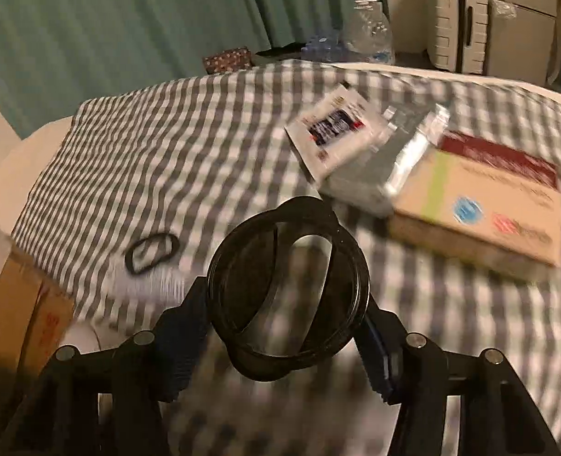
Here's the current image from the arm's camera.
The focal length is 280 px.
Question: Can you tell me whether the surface at (356, 128) or the surface at (484, 273) is closer to the camera?
Answer: surface at (484, 273)

Question: Which lies at the greater depth: the surface at (295, 290) or the surface at (285, 195)?
Answer: surface at (285, 195)

Question: Which of these is closer to the viewer: the surface at (458, 138) or the surface at (101, 158)?
Answer: surface at (458, 138)

Question: Could you estimate how far the surface at (148, 136) is from the camera? Give it in centimetres. Digits only.
Answer: 26.4

Question: Not the pixel distance, the real one: how far is the surface at (101, 158) from the surface at (148, 136)? Give it in centimetres. Digits only.
Answer: 8.2

Question: Based on this photo, what's the distance between the surface at (484, 273) and the surface at (356, 128)? Give it in centimetres. Digits only.
Answer: 12.3

